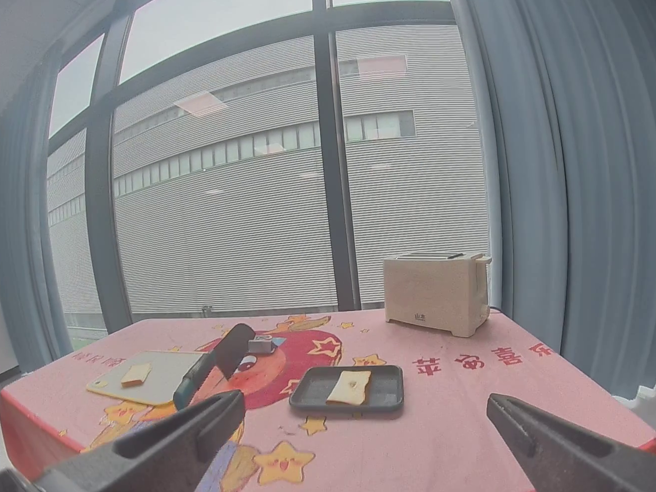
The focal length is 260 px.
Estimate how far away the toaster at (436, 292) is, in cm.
56.1
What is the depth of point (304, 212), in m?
1.09
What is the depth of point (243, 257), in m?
1.15
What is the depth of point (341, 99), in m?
0.95
